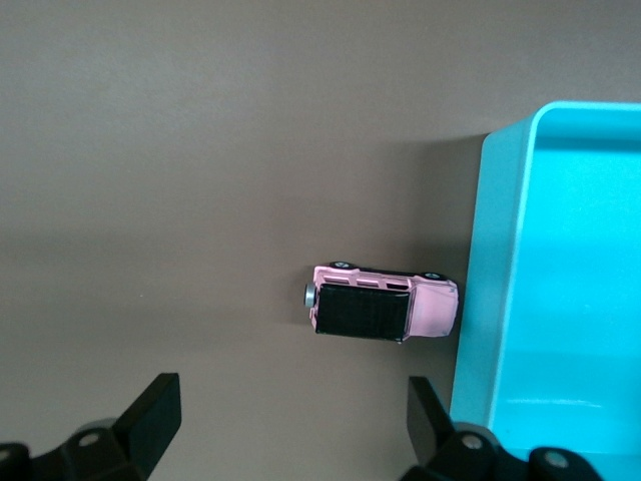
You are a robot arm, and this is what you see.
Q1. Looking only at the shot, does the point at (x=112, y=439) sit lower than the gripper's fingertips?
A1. Yes.

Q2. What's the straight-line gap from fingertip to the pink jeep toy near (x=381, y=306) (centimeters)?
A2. About 12.3 cm from the pink jeep toy near (x=381, y=306).

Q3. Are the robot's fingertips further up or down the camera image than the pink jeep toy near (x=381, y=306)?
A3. In the camera image, the robot's fingertips appear further down.

